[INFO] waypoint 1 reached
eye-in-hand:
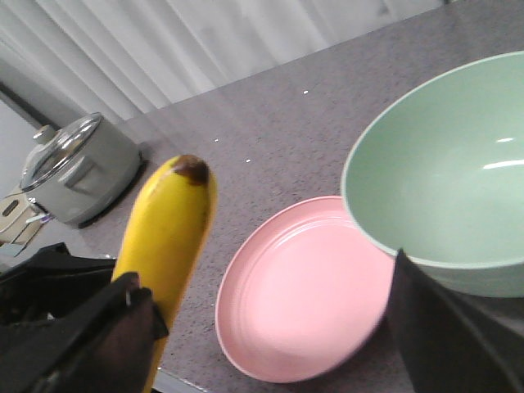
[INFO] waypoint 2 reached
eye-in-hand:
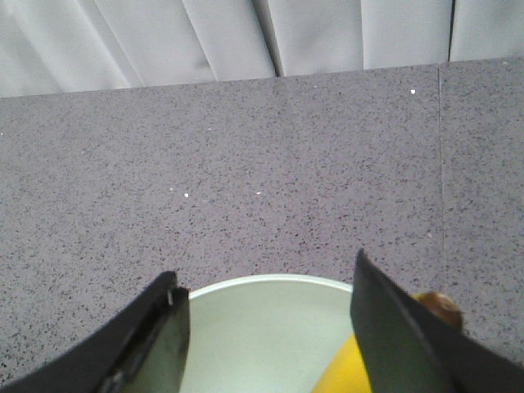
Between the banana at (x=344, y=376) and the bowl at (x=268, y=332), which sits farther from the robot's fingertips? the bowl
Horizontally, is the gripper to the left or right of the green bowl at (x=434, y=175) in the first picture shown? left
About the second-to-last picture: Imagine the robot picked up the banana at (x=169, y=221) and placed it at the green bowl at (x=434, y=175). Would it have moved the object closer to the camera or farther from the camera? farther
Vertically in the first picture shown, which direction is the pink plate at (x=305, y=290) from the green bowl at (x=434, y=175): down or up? down
